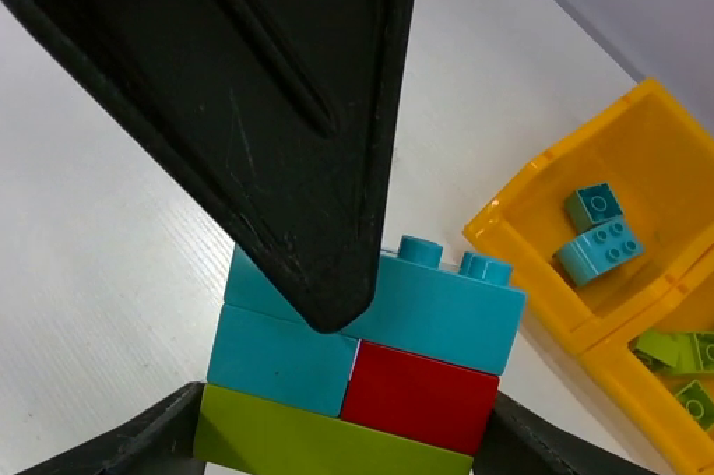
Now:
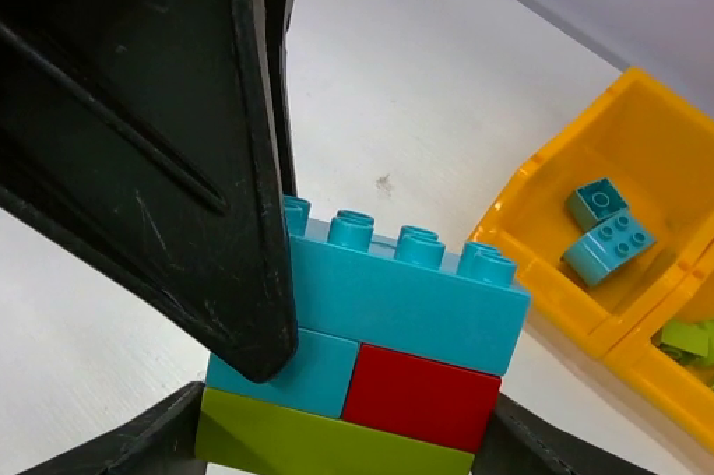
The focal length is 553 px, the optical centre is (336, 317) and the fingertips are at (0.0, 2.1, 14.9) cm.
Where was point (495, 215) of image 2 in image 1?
[498, 206]
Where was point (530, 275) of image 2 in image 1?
[523, 268]
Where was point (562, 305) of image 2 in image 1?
[549, 300]
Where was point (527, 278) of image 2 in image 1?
[520, 270]
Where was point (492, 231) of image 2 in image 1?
[494, 220]
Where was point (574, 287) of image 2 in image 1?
[564, 284]
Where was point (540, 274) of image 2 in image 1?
[532, 267]
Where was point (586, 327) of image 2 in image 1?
[569, 324]
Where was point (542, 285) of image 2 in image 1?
[533, 279]
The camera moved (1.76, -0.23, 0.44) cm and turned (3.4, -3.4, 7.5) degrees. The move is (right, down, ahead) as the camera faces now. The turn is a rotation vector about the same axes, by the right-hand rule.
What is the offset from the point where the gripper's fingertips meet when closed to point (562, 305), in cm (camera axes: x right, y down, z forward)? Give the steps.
Match in image 1: (549, 300)
Lens distortion: small
Corrected for the turn = (549, 300) rotated by (-3.4, 3.4, -7.5) degrees = (585, 302)
Shift in x = 585 - 562 = 23 px
Pixels from centre = 585 - 336 = 249 px
Depth = (focal length * move right - pixels from centre * move ahead) / shift = (553 * 1.76 - 249 * 0.44) / 23 = (973.28 - 109.56) / 23 = 863.72 / 23 = 37.6 cm
Right of the camera ≈ 15.5 cm
Down from the camera ≈ -0.8 cm
From the fingertips = (right, down, depth) - fingertips = (15.5, -0.8, 37.6) - (0.0, 2.1, 14.9) = (15.5, -2.9, 22.7) cm
Between the fingers? no
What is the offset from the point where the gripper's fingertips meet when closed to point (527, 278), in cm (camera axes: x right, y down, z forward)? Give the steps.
Match in image 1: (520, 270)
Lens distortion: small
Corrected for the turn = (520, 270) rotated by (-3.4, 3.4, -7.5) degrees = (550, 276)
Shift in x = 550 - 527 = 23 px
Pixels from centre = 550 - 336 = 214 px
Depth = (focal length * move right - pixels from centre * move ahead) / shift = (553 * 1.76 - 214 * 0.44) / 23 = (973.28 - 94.16) / 23 = 879.12 / 23 = 38.2 cm
Right of the camera = (x - centre x) * depth / focal length = (527 - 336) * 38.2 / 553 = 13.2 cm
Down from the camera = (y - centre y) * depth / focal length = (278 - 317) * 38.2 / 553 = -2.7 cm
From the fingertips = (right, down, depth) - fingertips = (13.2, -2.7, 38.2) - (0.0, 2.1, 14.9) = (13.2, -4.8, 23.3) cm
Between the fingers? no
